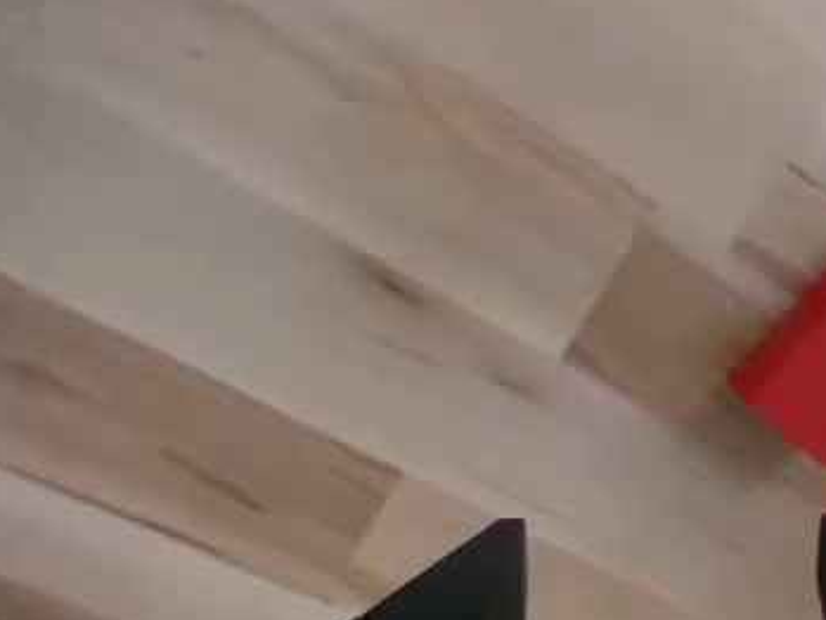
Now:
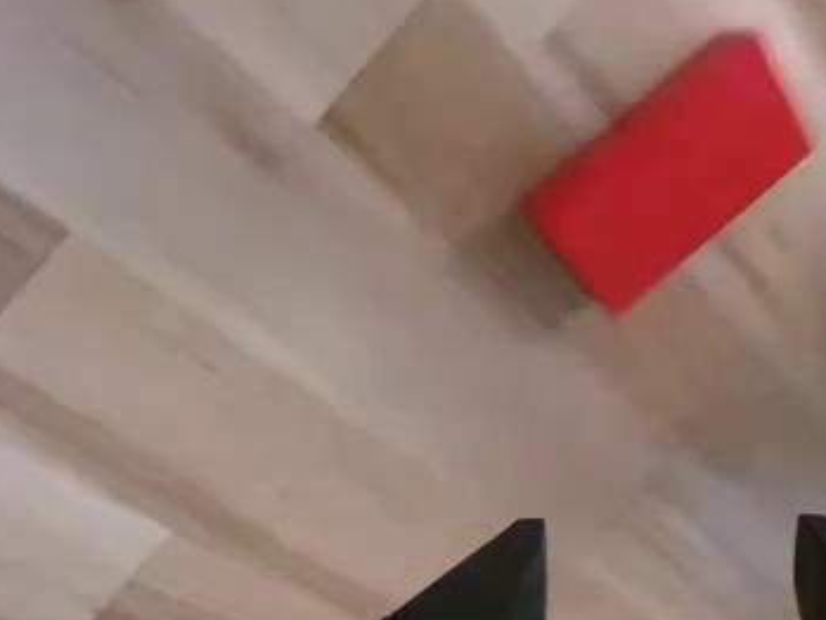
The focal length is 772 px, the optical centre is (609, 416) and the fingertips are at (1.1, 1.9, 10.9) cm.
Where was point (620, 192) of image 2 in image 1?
[815, 364]
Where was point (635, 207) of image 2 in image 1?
out of view
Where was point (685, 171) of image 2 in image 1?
out of view
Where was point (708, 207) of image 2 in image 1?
out of view
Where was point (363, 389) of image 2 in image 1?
[621, 551]
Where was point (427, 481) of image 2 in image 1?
[680, 619]
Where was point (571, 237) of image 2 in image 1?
[774, 400]
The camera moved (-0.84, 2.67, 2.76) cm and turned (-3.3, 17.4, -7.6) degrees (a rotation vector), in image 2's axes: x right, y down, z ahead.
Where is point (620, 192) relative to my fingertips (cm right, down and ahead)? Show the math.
In image 1: (815, 364)
Lens distortion: small
Without the rotation = (815, 364) rotated by (3.3, -17.4, 7.6) degrees = (585, 333)
Shift in y = 333 - 192 = 141 px
Pixels from centre = 333 - 416 = -83 px
Depth = (focal length * move down - pixels from centre * move ahead) / shift = (772 * 2.67 - (-83) * 2.76) / 141 = (2061.24 - (-229.08)) / 141 = 2290.32 / 141 = 16.2 cm
Right of the camera = (x - centre x) * depth / focal length = (620 - 609) * 16.2 / 772 = 0.2 cm
Down from the camera = (y - centre y) * depth / focal length = (192 - 416) * 16.2 / 772 = -4.7 cm
Offset = (right, down, depth) - fingertips = (0.2, -4.7, 16.2) - (1.1, 1.9, 10.9) = (-0.9, -6.6, 5.3) cm
If I closed now, would that point be between the fingertips? no
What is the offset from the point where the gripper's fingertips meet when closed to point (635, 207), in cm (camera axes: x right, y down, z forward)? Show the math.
In image 1: out of view, so can't triangulate
Estimated depth: about 16.3 cm
Right of the camera = (x - centre x) * depth / focal length = (635 - 609) * 16.3 / 772 = 0.5 cm
Down from the camera = (y - centre y) * depth / focal length = (207 - 416) * 16.3 / 772 = -4.4 cm
Offset = (right, down, depth) - fingertips = (0.5, -4.4, 16.3) - (1.1, 1.9, 10.9) = (-0.6, -6.3, 5.4) cm
If I closed now, would that point be between the fingertips? no
